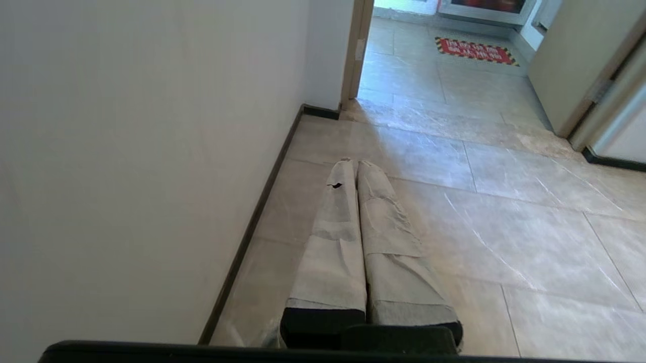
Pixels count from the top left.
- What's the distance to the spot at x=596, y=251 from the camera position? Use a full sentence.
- The camera is separated from the spot at x=596, y=251 by 42.7 inches.
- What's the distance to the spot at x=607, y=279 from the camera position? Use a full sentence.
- The camera is separated from the spot at x=607, y=279 by 39.7 inches.
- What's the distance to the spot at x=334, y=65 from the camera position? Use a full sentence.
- The camera is separated from the spot at x=334, y=65 by 55.1 inches.
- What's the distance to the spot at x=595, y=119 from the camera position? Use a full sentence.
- The camera is separated from the spot at x=595, y=119 by 57.8 inches.
